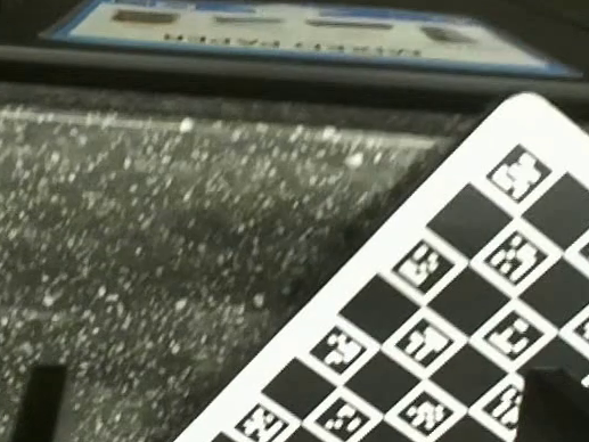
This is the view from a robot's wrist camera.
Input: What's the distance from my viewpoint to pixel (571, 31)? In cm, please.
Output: Pixel (571, 31) sits about 64.8 centimeters away.
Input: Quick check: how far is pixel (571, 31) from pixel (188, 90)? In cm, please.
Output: Roughly 32.5 centimeters.
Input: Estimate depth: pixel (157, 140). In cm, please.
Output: About 27.0 centimeters from the camera.
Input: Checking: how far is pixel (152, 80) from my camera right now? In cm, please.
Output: Close to 44.1 centimeters.
